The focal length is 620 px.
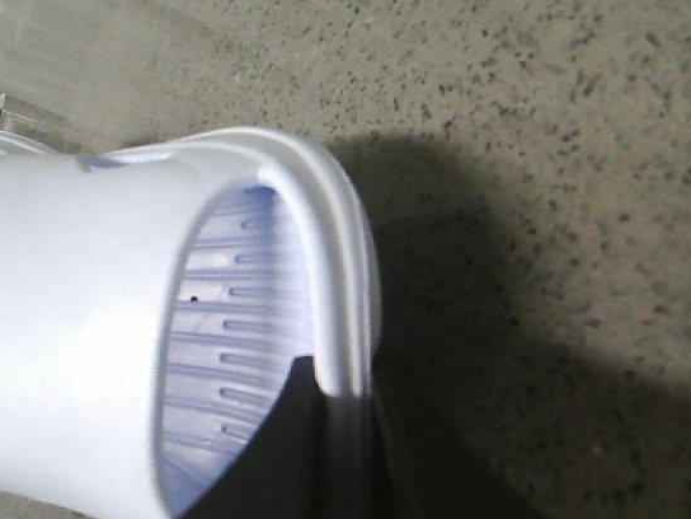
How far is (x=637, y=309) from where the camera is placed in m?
0.121

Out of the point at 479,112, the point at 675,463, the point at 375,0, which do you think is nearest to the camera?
the point at 675,463

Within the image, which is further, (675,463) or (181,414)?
(181,414)

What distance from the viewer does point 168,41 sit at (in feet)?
1.183

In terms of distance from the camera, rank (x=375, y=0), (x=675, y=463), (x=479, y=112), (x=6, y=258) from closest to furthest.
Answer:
1. (x=675, y=463)
2. (x=6, y=258)
3. (x=479, y=112)
4. (x=375, y=0)

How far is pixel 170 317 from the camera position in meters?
0.121

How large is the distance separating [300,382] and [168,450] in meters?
0.057

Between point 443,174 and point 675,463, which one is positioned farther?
point 443,174

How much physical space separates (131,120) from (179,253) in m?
0.285

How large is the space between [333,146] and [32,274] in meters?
0.107

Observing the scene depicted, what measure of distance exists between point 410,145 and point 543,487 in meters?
0.097

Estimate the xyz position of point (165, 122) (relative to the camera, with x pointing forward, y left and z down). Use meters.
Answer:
(0.334, 0.097, -0.074)

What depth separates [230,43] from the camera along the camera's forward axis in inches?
11.56

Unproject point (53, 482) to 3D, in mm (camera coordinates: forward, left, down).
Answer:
(130, 59, 45)

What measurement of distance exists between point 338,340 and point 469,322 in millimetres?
56

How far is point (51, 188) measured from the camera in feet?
0.478

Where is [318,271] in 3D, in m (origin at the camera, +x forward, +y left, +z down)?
(0.107, 0.005, 0.002)

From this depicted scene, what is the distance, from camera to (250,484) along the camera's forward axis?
75 millimetres

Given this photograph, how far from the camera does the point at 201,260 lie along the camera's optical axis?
15.2 centimetres

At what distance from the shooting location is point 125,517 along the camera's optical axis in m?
0.125

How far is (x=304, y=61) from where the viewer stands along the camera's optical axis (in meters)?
0.238

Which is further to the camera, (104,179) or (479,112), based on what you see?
(479,112)
